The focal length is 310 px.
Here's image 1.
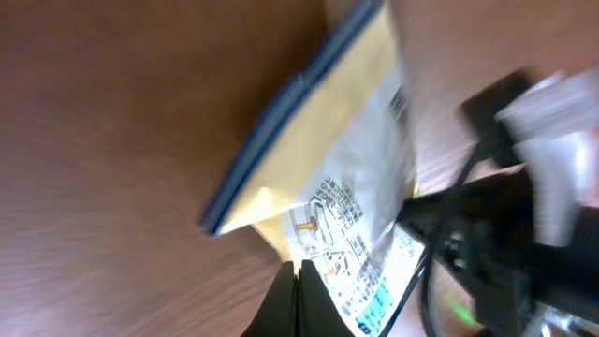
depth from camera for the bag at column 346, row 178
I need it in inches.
8.0 in
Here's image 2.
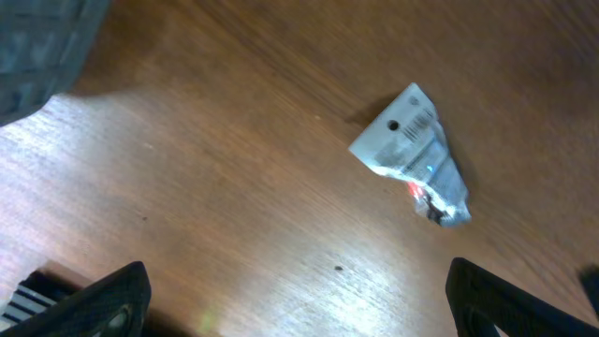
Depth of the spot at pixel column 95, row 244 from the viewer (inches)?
12.4 in
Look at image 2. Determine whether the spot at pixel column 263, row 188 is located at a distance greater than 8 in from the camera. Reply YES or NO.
YES
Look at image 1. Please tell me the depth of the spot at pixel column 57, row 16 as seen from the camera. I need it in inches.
4.8 in
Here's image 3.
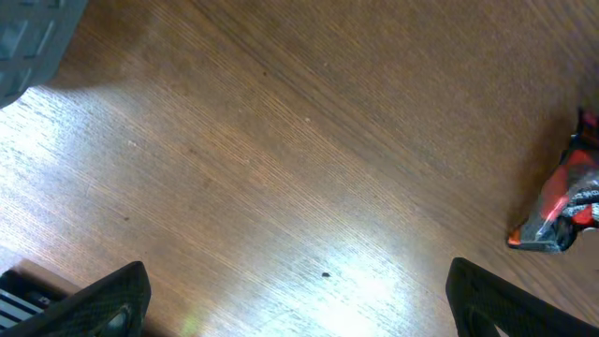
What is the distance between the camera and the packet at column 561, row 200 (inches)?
10.3 in
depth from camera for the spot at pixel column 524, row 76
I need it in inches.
9.7 in
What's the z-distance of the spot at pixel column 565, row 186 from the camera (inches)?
10.2 in
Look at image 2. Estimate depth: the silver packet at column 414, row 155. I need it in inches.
9.8 in
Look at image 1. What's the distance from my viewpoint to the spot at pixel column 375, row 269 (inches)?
9.9 in
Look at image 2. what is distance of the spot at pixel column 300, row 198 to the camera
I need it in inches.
11.6 in
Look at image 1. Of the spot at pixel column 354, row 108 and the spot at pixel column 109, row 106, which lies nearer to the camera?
the spot at pixel column 109, row 106
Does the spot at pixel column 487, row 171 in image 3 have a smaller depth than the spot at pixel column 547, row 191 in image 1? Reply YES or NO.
NO
